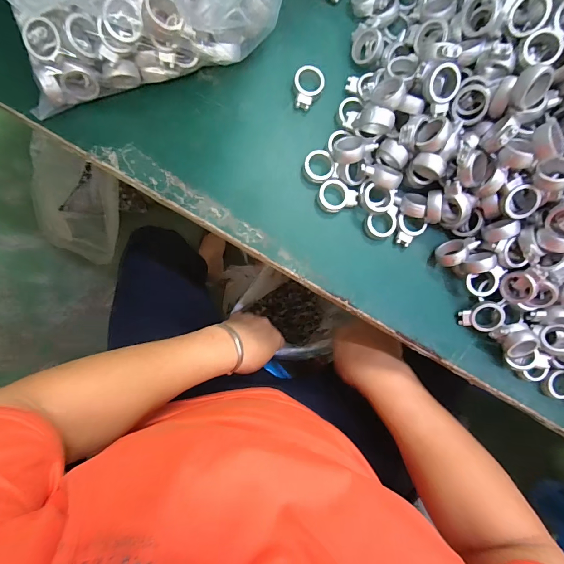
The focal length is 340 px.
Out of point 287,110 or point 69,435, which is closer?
point 69,435

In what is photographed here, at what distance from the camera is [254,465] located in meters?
0.196

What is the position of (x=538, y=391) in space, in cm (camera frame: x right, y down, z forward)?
(23.1, 10.1, 30.2)

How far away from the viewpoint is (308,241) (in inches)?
11.82

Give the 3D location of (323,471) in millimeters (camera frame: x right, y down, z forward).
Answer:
(27, 128, 216)

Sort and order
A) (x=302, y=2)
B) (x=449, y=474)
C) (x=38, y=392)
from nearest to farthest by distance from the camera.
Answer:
1. (x=38, y=392)
2. (x=449, y=474)
3. (x=302, y=2)

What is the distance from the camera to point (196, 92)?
0.305 metres

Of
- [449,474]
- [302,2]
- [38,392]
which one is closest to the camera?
[38,392]

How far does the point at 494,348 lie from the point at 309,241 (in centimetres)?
19.3

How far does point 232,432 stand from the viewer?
0.761 feet

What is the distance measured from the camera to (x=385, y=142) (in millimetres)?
290

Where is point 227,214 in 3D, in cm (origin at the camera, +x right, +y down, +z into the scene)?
(-4.6, -5.5, 29.4)

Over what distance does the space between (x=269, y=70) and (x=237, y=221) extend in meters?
0.133

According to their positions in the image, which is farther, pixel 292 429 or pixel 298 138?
pixel 298 138

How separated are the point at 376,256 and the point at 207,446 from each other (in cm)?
20.8

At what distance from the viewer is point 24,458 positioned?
0.176 meters

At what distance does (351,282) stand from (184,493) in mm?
208

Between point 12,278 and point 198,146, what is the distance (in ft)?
3.185

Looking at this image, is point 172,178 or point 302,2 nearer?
point 172,178

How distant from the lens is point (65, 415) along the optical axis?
0.810ft

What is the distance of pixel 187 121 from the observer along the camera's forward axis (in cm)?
30.2

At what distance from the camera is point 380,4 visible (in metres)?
0.313

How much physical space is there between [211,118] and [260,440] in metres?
0.265
